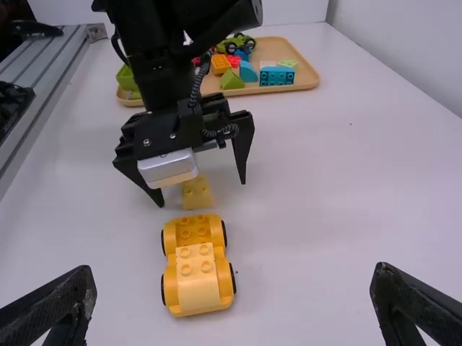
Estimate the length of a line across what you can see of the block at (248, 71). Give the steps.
True size ≈ 3.8 cm
Opposite edges: (248, 62), (248, 82)
Apparent size = 82 - 62 = 20 px
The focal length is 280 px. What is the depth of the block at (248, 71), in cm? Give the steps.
Distance from the camera = focal length × true size / apparent size = 280 × 3.8 / 20 = 53.2 cm
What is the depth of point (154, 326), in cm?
23.4
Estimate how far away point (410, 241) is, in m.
0.287
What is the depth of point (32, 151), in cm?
40.7
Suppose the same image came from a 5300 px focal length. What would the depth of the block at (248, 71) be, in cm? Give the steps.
Distance from the camera = focal length × true size / apparent size = 5300 × 3.8 / 20 = 1007.0 cm
